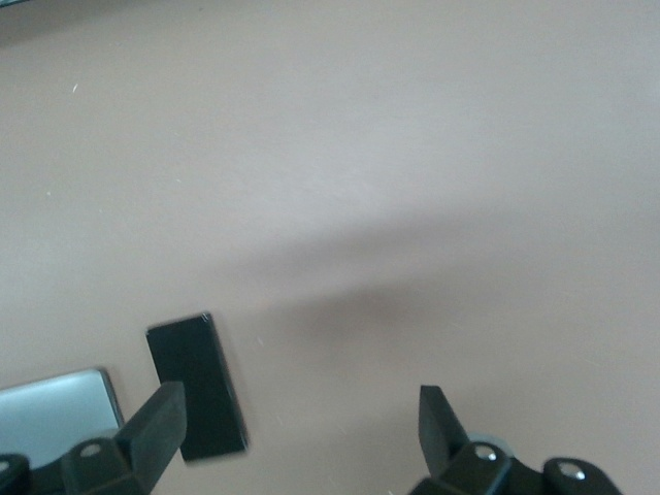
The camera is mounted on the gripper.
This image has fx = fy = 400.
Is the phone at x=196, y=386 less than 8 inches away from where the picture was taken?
nope
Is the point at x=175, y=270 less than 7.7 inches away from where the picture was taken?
nope
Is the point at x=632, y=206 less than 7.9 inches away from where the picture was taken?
nope
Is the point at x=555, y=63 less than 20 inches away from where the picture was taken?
yep
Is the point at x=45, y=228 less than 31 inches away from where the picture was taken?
yep
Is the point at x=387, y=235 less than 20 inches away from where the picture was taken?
yep
